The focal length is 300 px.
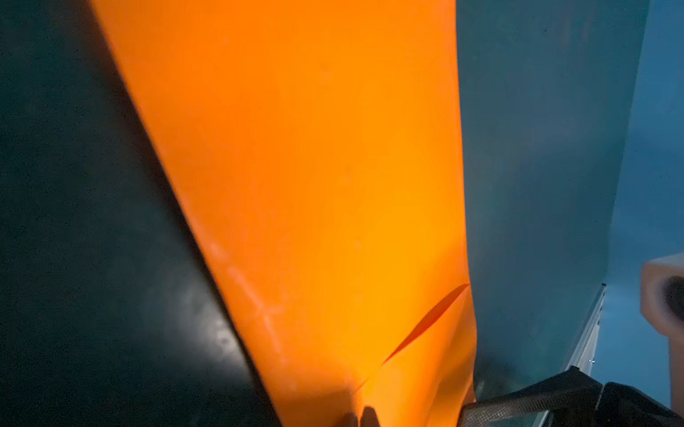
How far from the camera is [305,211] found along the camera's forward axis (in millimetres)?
71

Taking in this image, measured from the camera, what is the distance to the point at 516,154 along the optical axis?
0.15 meters

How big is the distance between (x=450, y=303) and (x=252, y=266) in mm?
91

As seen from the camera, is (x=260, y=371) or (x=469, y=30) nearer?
(x=260, y=371)

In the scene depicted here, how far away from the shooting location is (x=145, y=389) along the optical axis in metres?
0.05

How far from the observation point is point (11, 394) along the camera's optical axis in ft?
0.14

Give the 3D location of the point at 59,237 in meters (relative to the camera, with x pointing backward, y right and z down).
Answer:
(-0.045, -0.041, 0.003)

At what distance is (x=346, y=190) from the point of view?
78mm

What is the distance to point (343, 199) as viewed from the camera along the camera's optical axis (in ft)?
0.25

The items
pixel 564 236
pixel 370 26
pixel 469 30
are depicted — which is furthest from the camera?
pixel 564 236

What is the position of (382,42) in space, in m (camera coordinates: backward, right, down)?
(-0.078, 0.011, -0.040)

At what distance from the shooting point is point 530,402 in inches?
6.11

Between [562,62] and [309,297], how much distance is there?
195 millimetres

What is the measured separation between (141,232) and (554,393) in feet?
0.68

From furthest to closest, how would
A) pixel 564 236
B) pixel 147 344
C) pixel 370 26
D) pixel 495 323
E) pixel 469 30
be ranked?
pixel 564 236, pixel 495 323, pixel 469 30, pixel 370 26, pixel 147 344

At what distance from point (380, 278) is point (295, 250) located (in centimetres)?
3.3

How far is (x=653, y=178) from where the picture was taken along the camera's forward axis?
40.4 centimetres

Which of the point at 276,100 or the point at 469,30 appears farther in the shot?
the point at 469,30

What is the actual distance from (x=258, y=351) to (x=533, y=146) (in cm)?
16.7

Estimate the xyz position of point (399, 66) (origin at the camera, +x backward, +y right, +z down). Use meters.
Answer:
(-0.083, 0.016, -0.036)

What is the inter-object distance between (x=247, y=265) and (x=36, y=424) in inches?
1.47

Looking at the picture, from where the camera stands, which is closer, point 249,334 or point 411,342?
point 249,334

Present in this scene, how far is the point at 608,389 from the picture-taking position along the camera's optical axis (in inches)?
6.29
